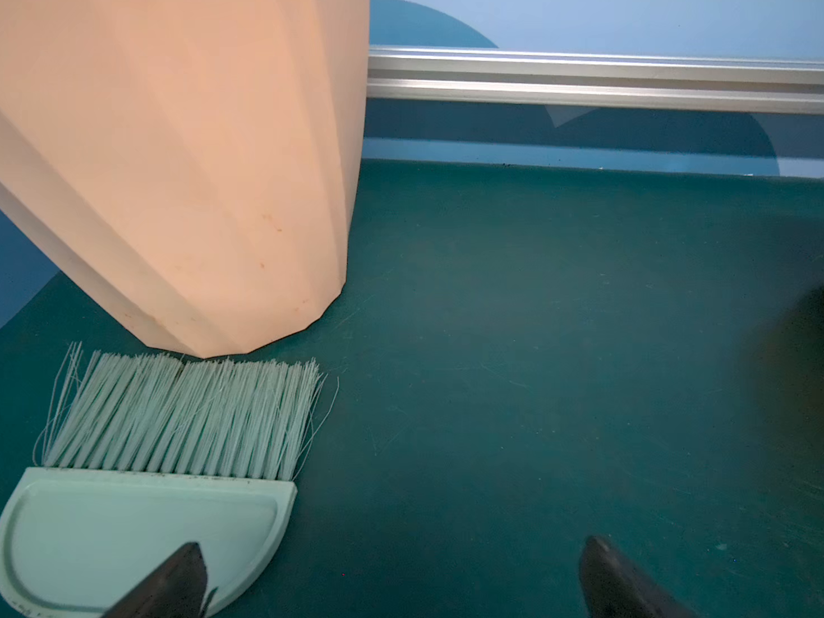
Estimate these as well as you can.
Question: Guess how far the grey-green bristled brush at pixel (141, 519) is from the lens. Reply in plain English.
Answer: I'd say 14.9 cm.

Question: Please say if the grey-green bristled brush at pixel (141, 519) is on the left or right of the tool. Reply in plain English.
Answer: Easy: left.

